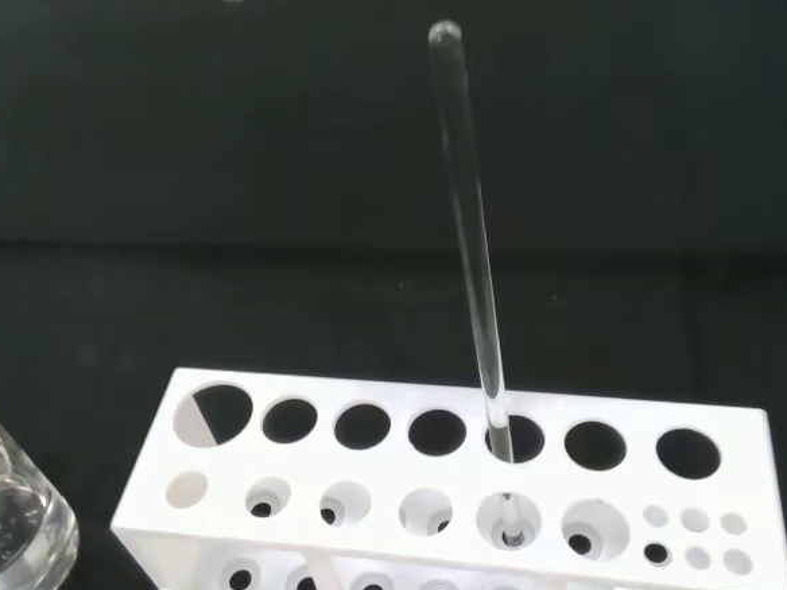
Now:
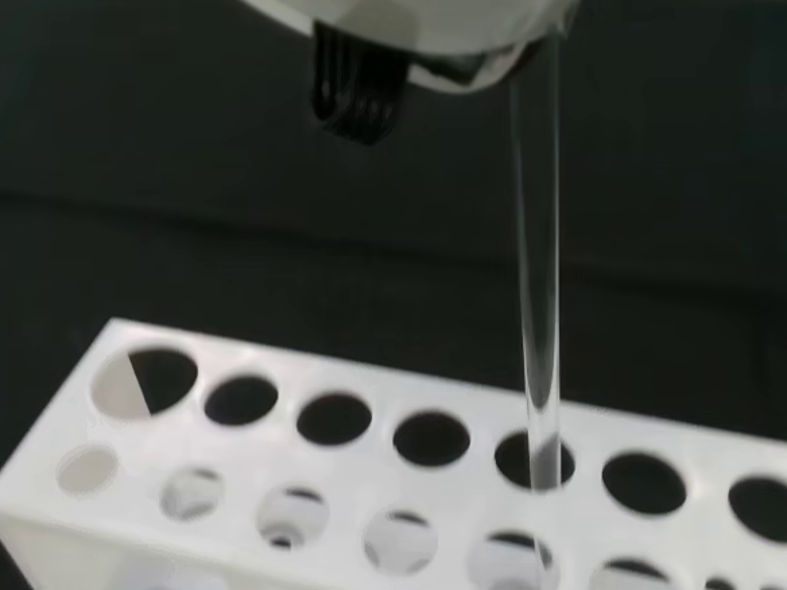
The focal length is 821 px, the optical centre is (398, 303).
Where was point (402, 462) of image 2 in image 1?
[418, 453]
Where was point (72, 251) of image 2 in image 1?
[104, 290]
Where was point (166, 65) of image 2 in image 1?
[149, 99]
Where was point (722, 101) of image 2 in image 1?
[648, 77]
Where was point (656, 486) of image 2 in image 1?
[605, 445]
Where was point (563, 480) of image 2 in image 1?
[536, 451]
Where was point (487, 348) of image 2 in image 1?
[469, 333]
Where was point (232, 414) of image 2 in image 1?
[284, 431]
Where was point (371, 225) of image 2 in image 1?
[357, 234]
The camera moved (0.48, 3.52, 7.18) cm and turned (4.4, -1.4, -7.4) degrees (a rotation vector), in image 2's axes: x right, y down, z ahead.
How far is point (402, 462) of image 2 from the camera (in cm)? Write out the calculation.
Match in image 1: (418, 453)
Lens distortion: small
With the camera's turn undone = (418, 453) rotated by (-4.4, 1.4, 7.4) degrees = (415, 522)
Shift in y = 522 - 462 = 60 px
Pixels from centre = 522 - 303 = 219 px
Depth = (focal length * move down - pixels from centre * move ahead) / shift = (821 * 3.52 - 219 * 7.18) / 60 = (2889.92 - 1572.42) / 60 = 1317.5 / 60 = 22.0 cm
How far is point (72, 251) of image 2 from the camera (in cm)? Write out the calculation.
Match in image 1: (104, 290)
Lens distortion: small
With the camera's turn undone = (104, 290) rotated by (-4.4, 1.4, 7.4) degrees = (126, 317)
Shift in y = 317 - 251 = 66 px
Pixels from centre = 317 - 303 = 14 px
Depth = (focal length * move down - pixels from centre * move ahead) / shift = (821 * 3.52 - 14 * 7.18) / 66 = (2889.92 - 100.52) / 66 = 2789.4 / 66 = 42.3 cm
